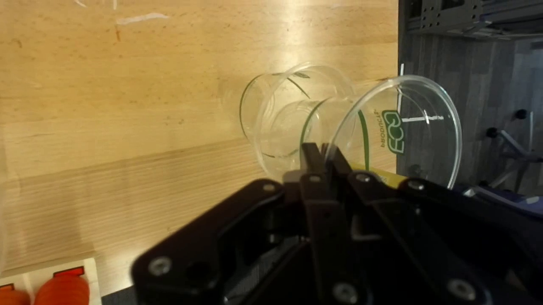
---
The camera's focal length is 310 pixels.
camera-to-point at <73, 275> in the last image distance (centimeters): 26.3
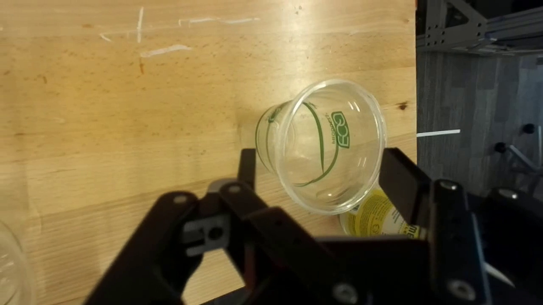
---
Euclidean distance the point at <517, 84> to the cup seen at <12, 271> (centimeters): 287.4
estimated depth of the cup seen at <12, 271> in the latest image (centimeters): 23.1
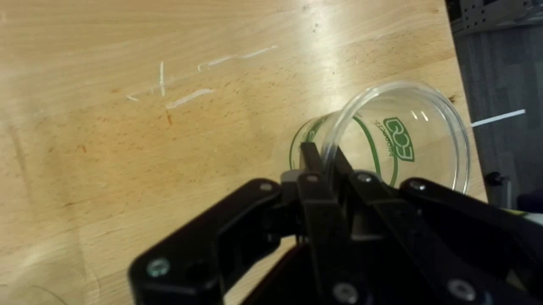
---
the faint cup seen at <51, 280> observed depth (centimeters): 23.3
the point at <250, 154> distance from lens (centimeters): 28.5
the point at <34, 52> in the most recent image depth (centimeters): 22.7
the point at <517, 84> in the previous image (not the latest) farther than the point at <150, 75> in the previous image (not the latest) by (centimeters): 199.1
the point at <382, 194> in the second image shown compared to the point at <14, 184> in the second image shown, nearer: point at <14, 184> in the second image shown
